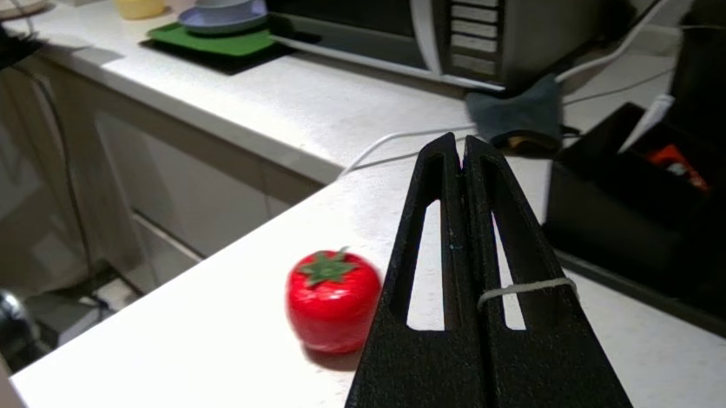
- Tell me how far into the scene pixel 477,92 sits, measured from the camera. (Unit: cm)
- Around 77.0 cm.
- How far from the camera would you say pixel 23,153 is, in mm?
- Around 1452 mm.
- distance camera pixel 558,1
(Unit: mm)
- Around 764 mm.
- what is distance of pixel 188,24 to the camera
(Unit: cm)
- Around 106.9 cm.
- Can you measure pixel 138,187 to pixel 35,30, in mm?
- Around 398 mm.
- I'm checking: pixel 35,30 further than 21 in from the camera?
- Yes.
